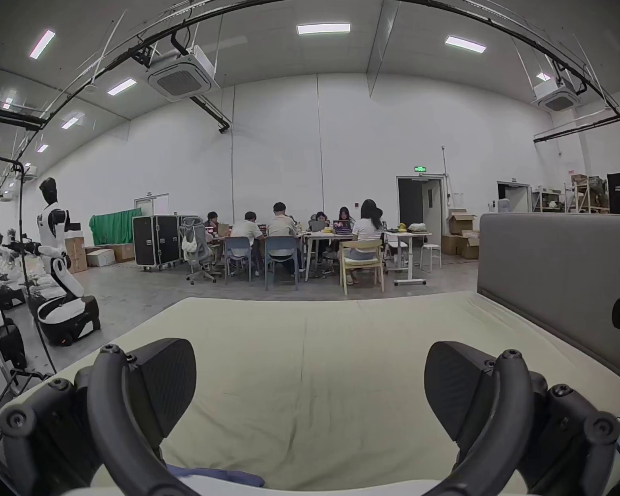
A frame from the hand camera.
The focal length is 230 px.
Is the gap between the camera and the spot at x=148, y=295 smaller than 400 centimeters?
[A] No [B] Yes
B
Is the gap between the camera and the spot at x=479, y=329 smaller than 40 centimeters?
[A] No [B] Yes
A
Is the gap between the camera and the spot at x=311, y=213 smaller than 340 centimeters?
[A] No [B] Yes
A
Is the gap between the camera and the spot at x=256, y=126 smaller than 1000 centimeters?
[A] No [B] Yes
B
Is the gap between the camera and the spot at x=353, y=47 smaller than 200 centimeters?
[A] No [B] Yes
A
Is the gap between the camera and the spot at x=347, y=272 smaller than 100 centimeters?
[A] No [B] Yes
A
